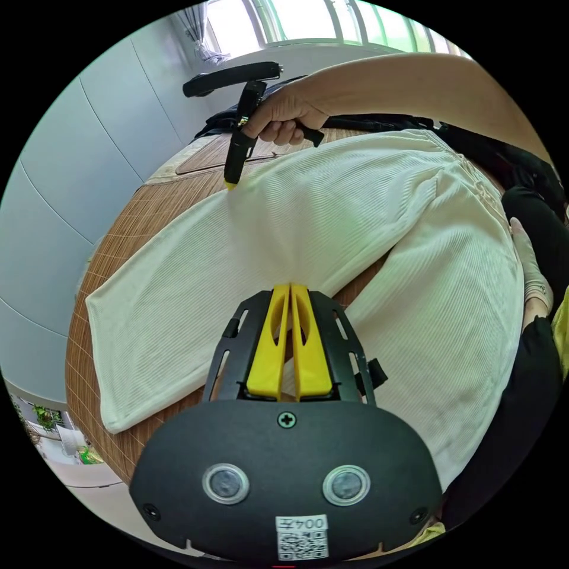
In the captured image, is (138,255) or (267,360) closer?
(267,360)

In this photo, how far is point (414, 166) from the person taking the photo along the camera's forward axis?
21.6 cm

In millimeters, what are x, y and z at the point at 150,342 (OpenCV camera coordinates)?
(-178, 69, 165)

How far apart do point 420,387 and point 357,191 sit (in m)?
0.260

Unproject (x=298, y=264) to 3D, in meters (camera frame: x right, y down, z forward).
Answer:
(0.011, -0.026, 0.175)

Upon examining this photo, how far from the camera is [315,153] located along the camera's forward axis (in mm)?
262

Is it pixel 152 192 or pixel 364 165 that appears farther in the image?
pixel 152 192

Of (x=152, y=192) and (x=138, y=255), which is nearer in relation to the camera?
(x=138, y=255)

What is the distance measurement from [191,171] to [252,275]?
1.368 feet

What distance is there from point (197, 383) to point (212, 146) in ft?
2.218

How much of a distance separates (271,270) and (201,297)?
0.288 ft

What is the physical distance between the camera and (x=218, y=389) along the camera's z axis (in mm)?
60

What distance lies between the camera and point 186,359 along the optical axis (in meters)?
0.150

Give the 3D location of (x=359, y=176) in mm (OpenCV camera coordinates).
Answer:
(118, -187, 225)

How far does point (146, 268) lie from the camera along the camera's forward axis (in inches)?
8.56

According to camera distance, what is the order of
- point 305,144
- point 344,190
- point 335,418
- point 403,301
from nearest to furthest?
point 335,418, point 403,301, point 344,190, point 305,144

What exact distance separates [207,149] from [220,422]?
0.684 meters

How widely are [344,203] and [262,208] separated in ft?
0.373

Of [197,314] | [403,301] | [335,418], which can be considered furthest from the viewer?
[197,314]

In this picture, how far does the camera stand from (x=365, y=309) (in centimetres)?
14.0

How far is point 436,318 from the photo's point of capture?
5.15 inches

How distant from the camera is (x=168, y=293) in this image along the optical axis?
0.623 feet

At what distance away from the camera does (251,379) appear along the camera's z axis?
0.209 feet
